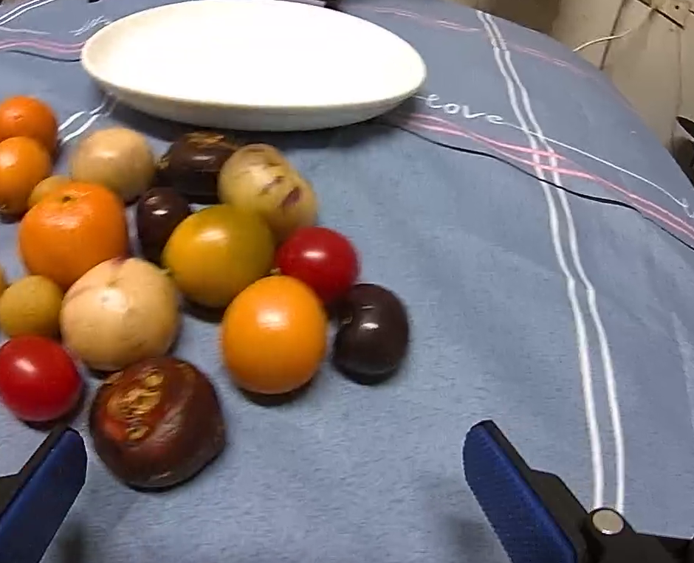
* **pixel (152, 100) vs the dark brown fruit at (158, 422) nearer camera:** the dark brown fruit at (158, 422)
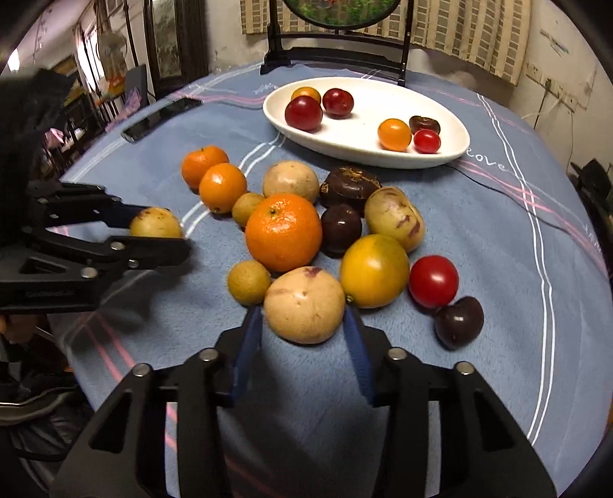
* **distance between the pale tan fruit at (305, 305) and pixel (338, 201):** 8.8 cm
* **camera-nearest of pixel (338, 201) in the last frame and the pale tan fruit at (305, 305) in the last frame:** the pale tan fruit at (305, 305) in the last frame
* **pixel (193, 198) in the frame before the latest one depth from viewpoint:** 20.4 cm
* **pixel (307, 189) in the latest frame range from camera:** 16.3 cm
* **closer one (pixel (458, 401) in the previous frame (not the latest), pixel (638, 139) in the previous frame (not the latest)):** pixel (458, 401) in the previous frame (not the latest)
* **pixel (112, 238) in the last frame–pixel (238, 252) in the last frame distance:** 8.5 cm
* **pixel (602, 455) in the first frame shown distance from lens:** 15.1 cm
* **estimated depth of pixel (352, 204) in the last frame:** 16.1 cm
